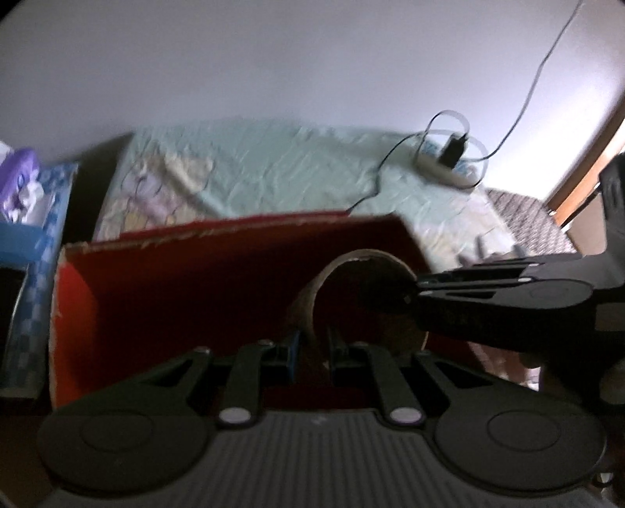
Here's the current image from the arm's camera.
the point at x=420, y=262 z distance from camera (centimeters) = 25.0
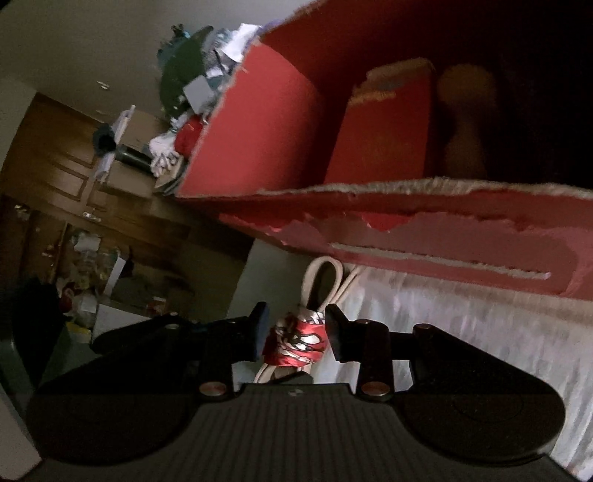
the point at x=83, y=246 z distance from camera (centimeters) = 180.7
